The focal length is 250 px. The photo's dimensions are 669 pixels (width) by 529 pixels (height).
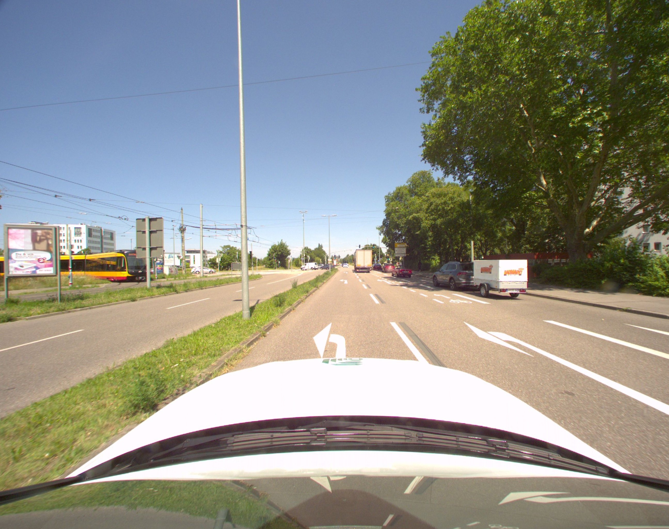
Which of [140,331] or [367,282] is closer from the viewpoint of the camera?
[140,331]

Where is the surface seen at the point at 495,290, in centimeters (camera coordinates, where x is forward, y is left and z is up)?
(1122, -702, -120)

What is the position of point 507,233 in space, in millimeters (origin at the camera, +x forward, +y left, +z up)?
(48214, -32446, 5595)

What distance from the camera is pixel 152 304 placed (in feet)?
35.7

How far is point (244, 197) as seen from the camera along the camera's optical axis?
651cm

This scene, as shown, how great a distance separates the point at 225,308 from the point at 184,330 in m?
3.07

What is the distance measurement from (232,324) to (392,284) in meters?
14.1

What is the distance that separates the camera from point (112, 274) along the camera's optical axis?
87.6 ft

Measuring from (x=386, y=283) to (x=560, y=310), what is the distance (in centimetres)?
1170

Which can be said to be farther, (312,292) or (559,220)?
(559,220)

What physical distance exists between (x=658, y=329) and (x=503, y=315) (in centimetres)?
290

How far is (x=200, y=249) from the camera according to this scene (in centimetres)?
3489

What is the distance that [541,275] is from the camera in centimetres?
1549

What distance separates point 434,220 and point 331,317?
26.2 meters

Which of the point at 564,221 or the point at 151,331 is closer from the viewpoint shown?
the point at 151,331

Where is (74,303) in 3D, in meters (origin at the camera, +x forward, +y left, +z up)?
(10.32, 10.90, -1.64)

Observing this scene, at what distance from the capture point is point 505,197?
18.6 meters

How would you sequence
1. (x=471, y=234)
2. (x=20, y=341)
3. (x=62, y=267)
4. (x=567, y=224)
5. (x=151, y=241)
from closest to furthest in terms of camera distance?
(x=20, y=341) < (x=62, y=267) < (x=151, y=241) < (x=567, y=224) < (x=471, y=234)

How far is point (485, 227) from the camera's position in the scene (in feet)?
93.7

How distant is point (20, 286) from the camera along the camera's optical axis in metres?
19.3

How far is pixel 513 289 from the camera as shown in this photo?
10.2 m

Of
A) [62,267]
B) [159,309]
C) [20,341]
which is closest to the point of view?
[20,341]

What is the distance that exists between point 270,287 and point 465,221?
21.3 m
